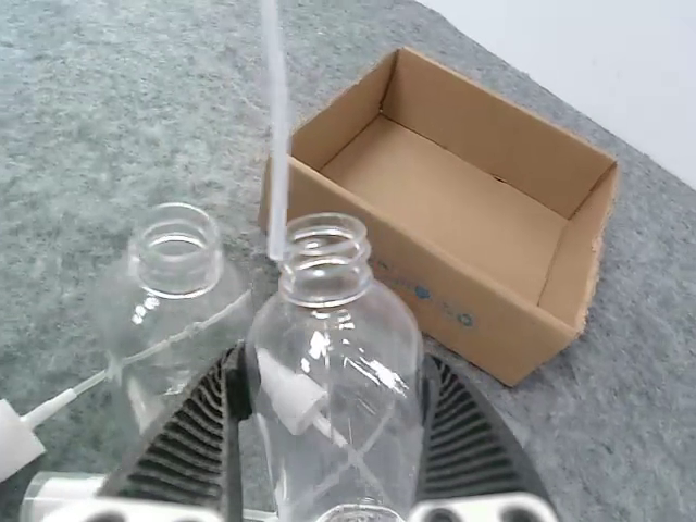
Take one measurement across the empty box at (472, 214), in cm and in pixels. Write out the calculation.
True size ~ 16.2 cm
Opposite edges: (318, 114), (593, 293)
Size in pixels = sqrt((593 - 318)**2 + (293 - 114)**2) = 328 px
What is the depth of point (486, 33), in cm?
43.3
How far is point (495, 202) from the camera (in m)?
0.316
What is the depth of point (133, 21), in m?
0.337
